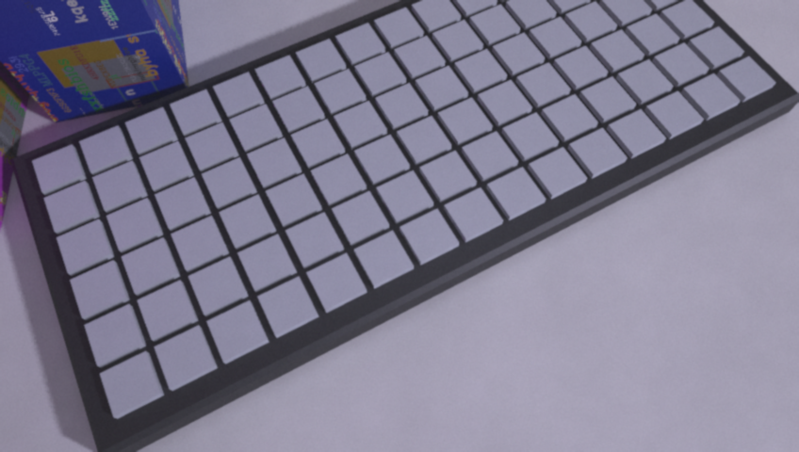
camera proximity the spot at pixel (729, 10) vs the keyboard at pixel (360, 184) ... the keyboard at pixel (360, 184)
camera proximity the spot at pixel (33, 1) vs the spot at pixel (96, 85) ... the spot at pixel (33, 1)
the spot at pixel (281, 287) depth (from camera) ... 217 millimeters
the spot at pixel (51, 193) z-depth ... 238 millimeters
